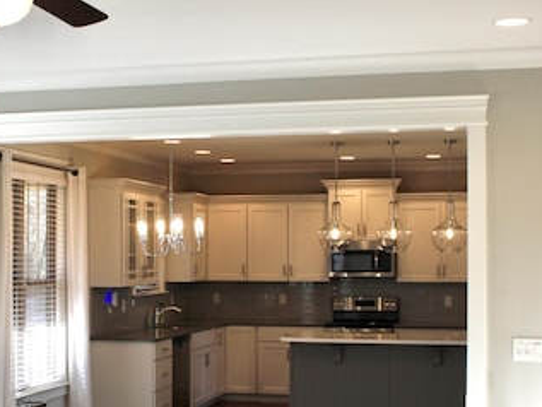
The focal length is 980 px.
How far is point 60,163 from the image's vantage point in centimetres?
818

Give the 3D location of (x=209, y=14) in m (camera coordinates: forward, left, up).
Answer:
(4.36, 0.27, 0.83)

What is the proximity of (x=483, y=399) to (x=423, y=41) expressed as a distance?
1871 millimetres

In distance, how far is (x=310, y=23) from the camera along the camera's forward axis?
4576 millimetres

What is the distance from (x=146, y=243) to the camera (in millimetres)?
9629

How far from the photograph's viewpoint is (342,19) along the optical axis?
178 inches

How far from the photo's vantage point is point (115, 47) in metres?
5.02

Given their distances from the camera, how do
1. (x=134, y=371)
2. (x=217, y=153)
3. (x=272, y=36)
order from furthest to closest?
1. (x=217, y=153)
2. (x=134, y=371)
3. (x=272, y=36)

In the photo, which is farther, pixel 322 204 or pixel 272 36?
pixel 322 204

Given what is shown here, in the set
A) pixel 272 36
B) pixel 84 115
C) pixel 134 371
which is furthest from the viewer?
pixel 134 371

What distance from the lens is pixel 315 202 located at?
36.8 ft

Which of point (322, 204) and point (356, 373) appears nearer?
point (356, 373)

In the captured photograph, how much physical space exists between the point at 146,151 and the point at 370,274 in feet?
9.46

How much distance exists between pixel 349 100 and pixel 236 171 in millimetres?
6398

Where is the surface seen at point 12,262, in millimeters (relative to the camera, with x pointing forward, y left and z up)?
(7338, 1972, -448)

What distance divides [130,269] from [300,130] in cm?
404

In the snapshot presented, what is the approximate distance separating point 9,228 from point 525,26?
13.4 ft

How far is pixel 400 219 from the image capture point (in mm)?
10562

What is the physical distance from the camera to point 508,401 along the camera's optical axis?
519 cm

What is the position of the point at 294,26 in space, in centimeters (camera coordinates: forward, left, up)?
(463, -11, 82)

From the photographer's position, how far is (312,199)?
36.8 ft

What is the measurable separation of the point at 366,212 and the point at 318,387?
2523mm

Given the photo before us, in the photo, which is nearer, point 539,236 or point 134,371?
point 539,236
